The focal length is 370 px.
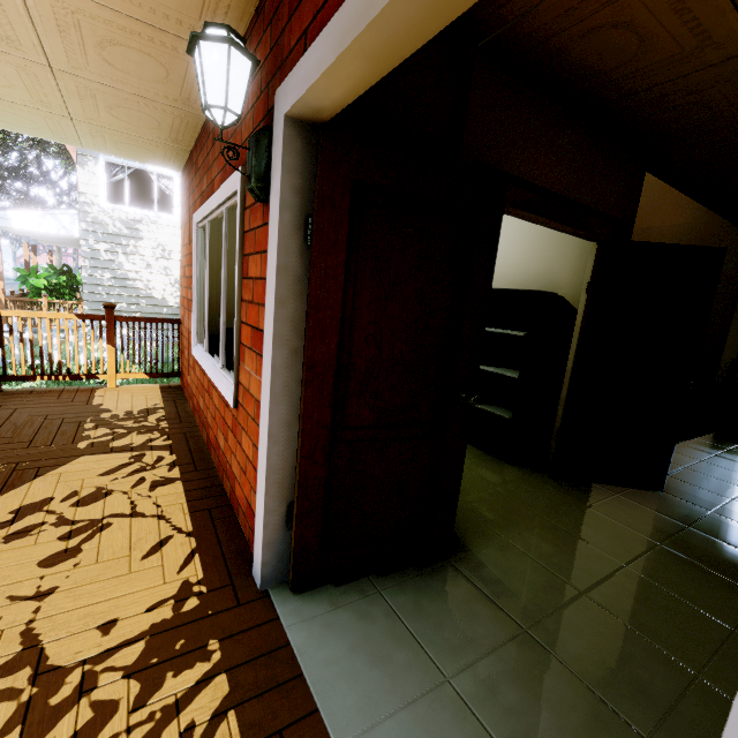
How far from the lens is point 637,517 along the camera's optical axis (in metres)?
2.87

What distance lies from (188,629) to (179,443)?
2.07 m

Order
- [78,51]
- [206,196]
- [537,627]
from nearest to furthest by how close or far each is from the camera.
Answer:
1. [537,627]
2. [78,51]
3. [206,196]

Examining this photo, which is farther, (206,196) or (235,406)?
(206,196)

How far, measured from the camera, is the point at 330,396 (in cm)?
169

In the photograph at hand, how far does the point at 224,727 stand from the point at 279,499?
78 cm

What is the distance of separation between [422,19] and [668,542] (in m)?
3.30

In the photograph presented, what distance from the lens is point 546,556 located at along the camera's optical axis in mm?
2289

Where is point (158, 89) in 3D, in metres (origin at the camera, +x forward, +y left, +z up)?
(2.70, 1.54, 2.05)

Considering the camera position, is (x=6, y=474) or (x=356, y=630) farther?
(x=6, y=474)

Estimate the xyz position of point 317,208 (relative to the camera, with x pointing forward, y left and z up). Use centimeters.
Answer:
(150, 21, 65)

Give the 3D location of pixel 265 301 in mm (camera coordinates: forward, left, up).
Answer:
(1650, 462, 302)

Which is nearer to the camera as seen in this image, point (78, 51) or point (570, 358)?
point (78, 51)

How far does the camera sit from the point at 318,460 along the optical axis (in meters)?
1.73

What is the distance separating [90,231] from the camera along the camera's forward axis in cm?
1066

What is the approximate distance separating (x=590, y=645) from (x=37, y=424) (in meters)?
4.53

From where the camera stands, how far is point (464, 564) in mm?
2143

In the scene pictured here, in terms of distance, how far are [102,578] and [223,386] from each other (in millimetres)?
1223

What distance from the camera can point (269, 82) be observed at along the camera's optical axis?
168 centimetres

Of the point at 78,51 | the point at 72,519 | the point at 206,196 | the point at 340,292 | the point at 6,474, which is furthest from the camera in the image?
the point at 206,196

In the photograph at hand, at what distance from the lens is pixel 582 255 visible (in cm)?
334

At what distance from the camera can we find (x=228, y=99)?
150 cm

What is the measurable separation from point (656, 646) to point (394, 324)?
1.94 meters
